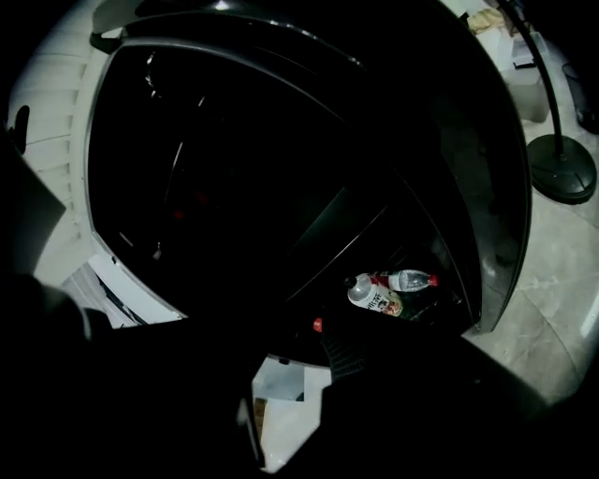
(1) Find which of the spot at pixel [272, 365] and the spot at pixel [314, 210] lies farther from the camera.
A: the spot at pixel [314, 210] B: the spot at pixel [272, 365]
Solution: B: the spot at pixel [272, 365]
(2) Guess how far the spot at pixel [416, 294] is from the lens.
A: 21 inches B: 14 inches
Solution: B: 14 inches
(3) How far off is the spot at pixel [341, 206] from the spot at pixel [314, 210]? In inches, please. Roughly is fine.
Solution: 3 inches
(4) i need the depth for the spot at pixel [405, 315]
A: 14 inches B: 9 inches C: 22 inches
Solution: A: 14 inches
